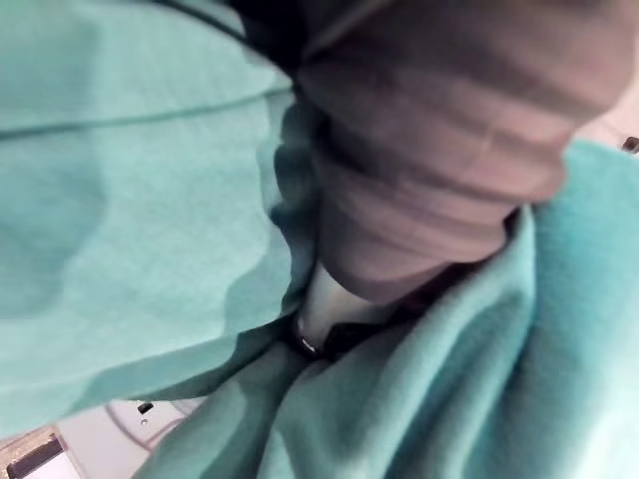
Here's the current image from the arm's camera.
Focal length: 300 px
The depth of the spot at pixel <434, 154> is 71 mm.
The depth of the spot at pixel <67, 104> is 63 mm.
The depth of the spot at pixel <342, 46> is 74 mm.
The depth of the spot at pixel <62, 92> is 64 mm.
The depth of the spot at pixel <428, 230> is 76 mm.
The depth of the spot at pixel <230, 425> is 73 mm.
